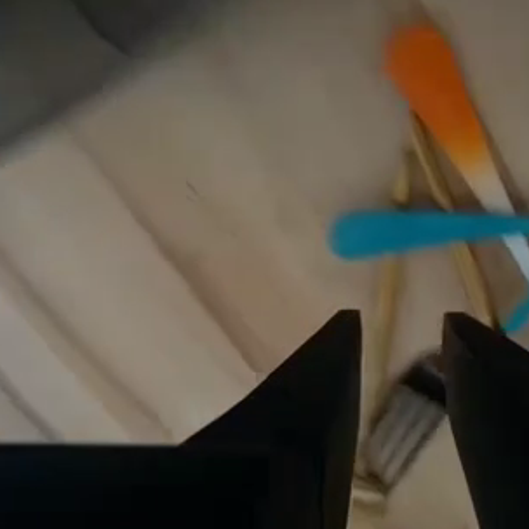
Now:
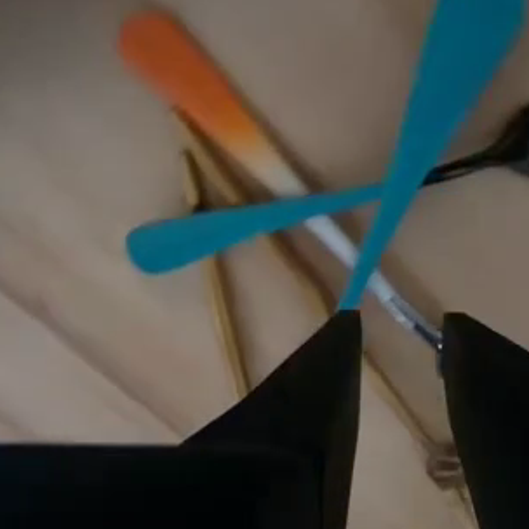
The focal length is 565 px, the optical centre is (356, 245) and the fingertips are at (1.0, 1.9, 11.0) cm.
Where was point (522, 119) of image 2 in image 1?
out of view
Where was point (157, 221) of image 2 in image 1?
[365, 211]
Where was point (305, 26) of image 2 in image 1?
out of view
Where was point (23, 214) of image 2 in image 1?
[215, 180]
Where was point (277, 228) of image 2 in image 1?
[475, 239]
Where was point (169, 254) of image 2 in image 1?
[366, 243]
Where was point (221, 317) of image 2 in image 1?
[384, 306]
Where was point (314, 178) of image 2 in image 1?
[520, 200]
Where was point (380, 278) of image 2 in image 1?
out of view
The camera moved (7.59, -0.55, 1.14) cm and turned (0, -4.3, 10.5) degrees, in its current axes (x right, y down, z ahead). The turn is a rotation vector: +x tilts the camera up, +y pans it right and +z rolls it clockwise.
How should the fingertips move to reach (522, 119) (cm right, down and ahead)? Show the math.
Match in image 1: out of view, so can't triangulate
Depth by eye ≈ 14.5 cm
Right of the camera = (x - centre x) * depth / focal length = (522 - 356) * 14.5 / 565 = 4.3 cm
Down from the camera = (y - centre y) * depth / focal length = (119 - 245) * 14.5 / 565 = -3.2 cm
Offset = (right, down, depth) - fingertips = (4.3, -3.2, 14.5) - (1.0, 1.9, 11.0) = (3.3, -5.1, 3.5) cm
Would the fingertips close on that exact spot? no
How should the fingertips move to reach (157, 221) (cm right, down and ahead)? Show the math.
Match in image 1: (365, 211)
Lens distortion: small
Without the rotation = (365, 211) rotated by (0, 4.3, -10.5) degrees = (401, 206)
Disparity in x = 401 - 157 = 244 px
Pixels from centre = 401 - 356 = 45 px
Depth = (focal length * move right - pixels from centre * move ahead) / disparity = (565 * 7.59 - 45 * 1.14) / 244 = (4288.35 - 51.3) / 244 = 4237.05 / 244 = 17.4 cm
Right of the camera = (x - centre x) * depth / focal length = (157 - 356) * 17.4 / 565 = -6.1 cm
Down from the camera = (y - centre y) * depth / focal length = (221 - 245) * 17.4 / 565 = -0.7 cm
Offset = (right, down, depth) - fingertips = (-6.1, -0.7, 17.4) - (1.0, 1.9, 11.0) = (-7.1, -2.6, 6.4) cm
Would the fingertips close on that exact spot? no
